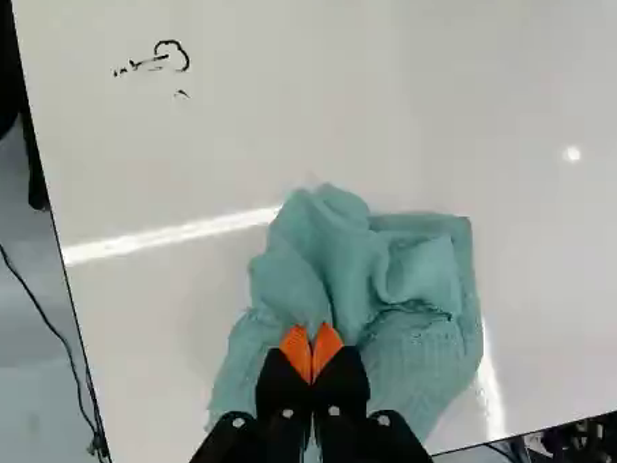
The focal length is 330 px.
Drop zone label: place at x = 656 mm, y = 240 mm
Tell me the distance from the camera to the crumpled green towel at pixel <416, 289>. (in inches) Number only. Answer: 7.6
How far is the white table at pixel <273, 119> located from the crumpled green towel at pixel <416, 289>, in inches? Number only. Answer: 6.6
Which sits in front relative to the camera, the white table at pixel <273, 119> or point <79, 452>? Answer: white table at pixel <273, 119>
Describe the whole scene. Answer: A black gripper with orange tips reaches over a crumpled teal cloth on a glossy white surface. There are black marks on the surface toward the upper left, and bright reflections shine on it. Dark cables can be seen beyond the left edge.
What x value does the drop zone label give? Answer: 656 mm
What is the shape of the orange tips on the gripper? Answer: Pointed, roughly triangular
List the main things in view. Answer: Cloth, white surface, gripper, black marks, cables
